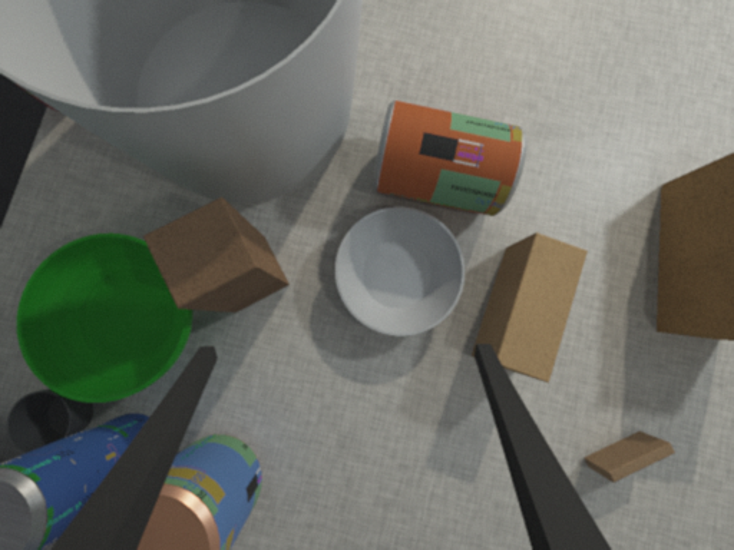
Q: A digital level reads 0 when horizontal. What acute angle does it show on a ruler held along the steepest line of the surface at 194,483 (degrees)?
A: 90 deg.
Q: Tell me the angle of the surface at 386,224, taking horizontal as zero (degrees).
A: 52 deg.
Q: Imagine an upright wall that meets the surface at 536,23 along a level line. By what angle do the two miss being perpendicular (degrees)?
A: 0 deg.
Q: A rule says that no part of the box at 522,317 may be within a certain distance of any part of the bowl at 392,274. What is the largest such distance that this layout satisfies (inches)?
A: 1.3 in.
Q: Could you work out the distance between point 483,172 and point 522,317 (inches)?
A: 4.4 in.
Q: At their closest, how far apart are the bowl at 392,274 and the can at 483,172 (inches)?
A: 0.3 in.
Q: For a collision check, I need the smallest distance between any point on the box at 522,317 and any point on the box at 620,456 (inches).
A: 3.6 in.
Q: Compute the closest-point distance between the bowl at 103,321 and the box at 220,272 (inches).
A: 0.6 in.
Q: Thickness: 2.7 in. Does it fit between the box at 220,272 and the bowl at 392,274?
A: No.
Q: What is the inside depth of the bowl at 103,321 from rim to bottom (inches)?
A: 1.5 in.
